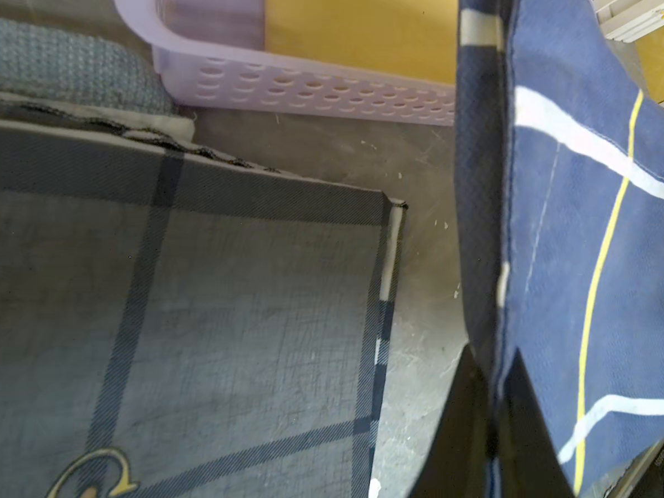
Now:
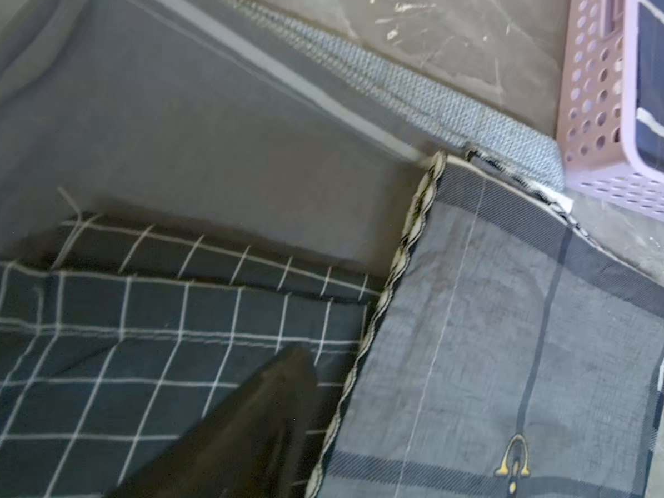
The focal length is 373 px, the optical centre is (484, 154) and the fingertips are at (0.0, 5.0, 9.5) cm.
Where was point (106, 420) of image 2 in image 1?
out of view
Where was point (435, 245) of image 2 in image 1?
out of view
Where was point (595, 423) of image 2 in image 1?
[292, 369]
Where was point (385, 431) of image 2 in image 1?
out of view
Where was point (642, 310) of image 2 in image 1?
[336, 225]
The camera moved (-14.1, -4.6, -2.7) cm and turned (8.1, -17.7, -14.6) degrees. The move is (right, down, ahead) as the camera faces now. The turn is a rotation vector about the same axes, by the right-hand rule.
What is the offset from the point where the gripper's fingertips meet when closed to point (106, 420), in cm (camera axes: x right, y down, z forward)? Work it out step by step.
In image 1: out of view, so can't triangulate
Depth by eye ≈ 12.8 cm
Right of the camera ≈ -13.0 cm
Down from the camera ≈ 8.6 cm
Offset = (right, down, depth) - fingertips = (-13.0, 8.6, 12.8) - (0.0, 5.0, 9.5) = (-13.0, 3.6, 3.3) cm
Is that point where the fingertips would close? no
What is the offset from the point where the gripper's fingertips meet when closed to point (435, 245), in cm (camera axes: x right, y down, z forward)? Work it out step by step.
In image 1: out of view, so can't triangulate
Depth by eye ≈ 18.5 cm
Right of the camera ≈ -2.4 cm
Down from the camera ≈ 4.2 cm
Offset = (right, down, depth) - fingertips = (-2.4, 4.2, 18.5) - (0.0, 5.0, 9.5) = (-2.4, -0.8, 9.0) cm
Is that point where the fingertips would close? no
